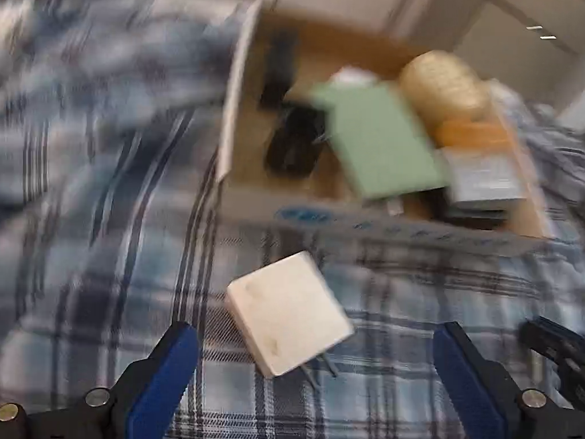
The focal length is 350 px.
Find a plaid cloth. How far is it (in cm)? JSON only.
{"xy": [69, 230], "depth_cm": 14.8}
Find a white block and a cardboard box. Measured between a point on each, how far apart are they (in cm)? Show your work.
White block: at (288, 318), depth ≈ 15.9 cm
Cardboard box: at (308, 207), depth ≈ 17.5 cm
Gap across the image ≈ 5.3 cm
Depth gap = 17.5 - 15.9 = 1.6 cm
Straight-line distance = √(gap across the image² + depth gap²) = √(5.3² + 1.6²) = 5.5 cm
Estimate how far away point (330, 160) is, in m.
0.231
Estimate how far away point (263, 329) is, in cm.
15.3
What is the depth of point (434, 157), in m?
0.231
